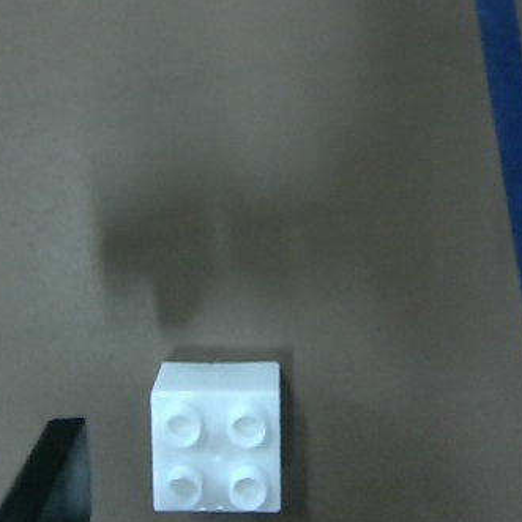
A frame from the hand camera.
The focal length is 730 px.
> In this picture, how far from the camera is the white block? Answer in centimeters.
17.4
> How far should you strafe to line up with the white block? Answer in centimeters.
2.2 left
